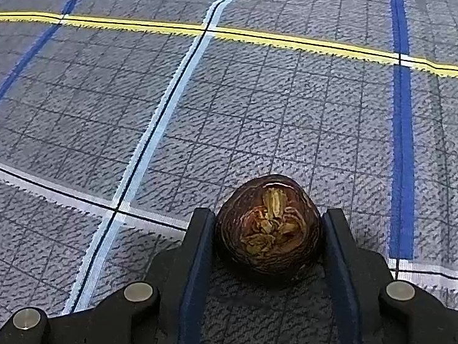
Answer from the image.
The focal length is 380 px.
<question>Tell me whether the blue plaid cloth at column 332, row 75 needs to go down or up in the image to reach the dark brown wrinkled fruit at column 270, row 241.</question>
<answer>down</answer>
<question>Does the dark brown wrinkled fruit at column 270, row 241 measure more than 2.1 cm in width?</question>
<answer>Yes.</answer>
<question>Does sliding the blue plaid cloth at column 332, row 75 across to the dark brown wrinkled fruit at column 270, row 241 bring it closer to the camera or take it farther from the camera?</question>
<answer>closer</answer>
